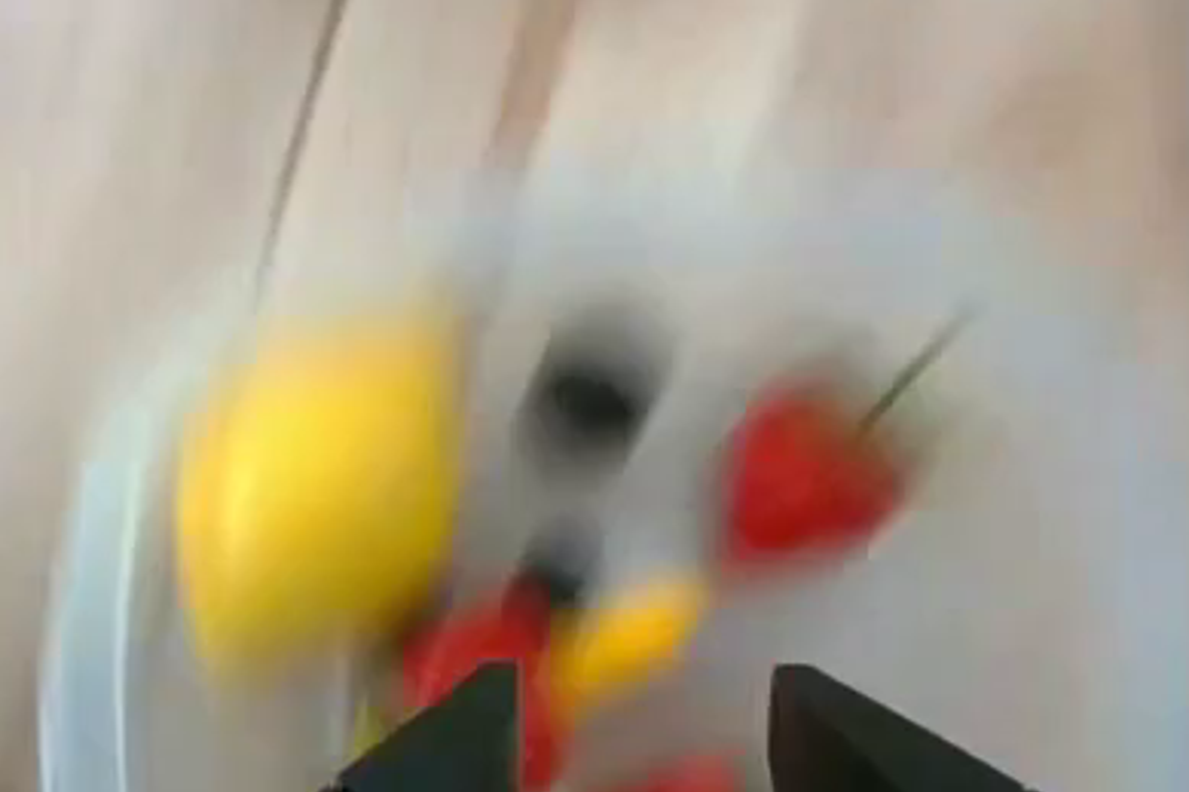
If the dark berry located at (597, 386) should be pushed away from the yellow lemon located at (322, 496), do the fingers go on its right or left side in the camera image?
Answer: left
If the image is cropped to the columns between its left edge and the dark berry located at (597, 386)'s center, is the yellow lemon located at (322, 496)'s center inside the crop?
Answer: yes
